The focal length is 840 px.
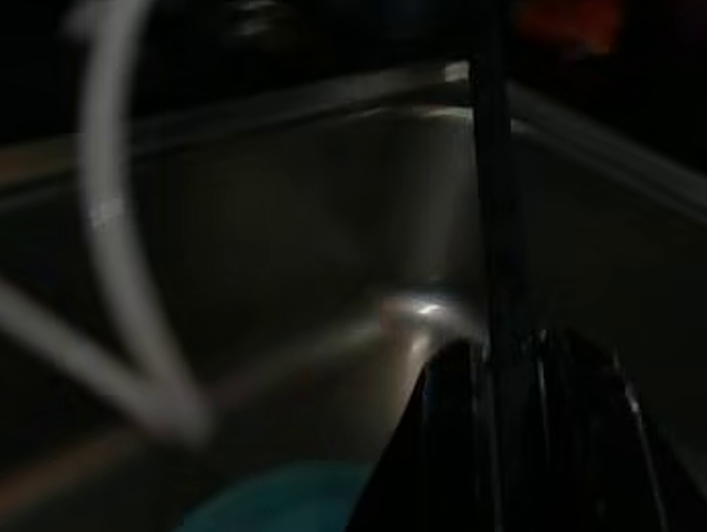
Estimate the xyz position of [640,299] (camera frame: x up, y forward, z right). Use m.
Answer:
(-0.022, 0.534, 0.190)

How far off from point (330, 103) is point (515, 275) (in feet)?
1.456

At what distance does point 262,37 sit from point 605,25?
0.259m

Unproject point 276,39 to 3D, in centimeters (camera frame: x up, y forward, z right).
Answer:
(14.5, 53.7, -4.9)

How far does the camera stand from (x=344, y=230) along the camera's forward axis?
0.577 meters

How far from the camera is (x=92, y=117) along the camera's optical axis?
33.0cm

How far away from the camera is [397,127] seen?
567 millimetres

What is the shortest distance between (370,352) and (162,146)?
0.739 feet

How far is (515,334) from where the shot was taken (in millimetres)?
99

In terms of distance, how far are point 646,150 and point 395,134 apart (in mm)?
170

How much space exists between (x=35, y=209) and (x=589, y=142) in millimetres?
342

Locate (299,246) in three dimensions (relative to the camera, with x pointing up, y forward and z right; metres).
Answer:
(0.013, 0.558, -0.035)

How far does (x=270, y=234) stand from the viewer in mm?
537

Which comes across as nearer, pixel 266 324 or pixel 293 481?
pixel 293 481

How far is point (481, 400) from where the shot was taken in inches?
3.59

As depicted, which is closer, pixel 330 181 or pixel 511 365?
pixel 511 365

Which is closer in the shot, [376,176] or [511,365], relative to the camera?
[511,365]

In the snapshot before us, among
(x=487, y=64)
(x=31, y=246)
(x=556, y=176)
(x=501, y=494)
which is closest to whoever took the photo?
(x=501, y=494)

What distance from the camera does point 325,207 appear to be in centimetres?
55.9

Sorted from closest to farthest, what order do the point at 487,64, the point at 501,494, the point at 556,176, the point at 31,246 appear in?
the point at 501,494, the point at 487,64, the point at 31,246, the point at 556,176

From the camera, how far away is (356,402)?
1.895 ft

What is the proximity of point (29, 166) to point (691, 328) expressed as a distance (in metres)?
0.395

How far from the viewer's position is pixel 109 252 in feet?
1.059
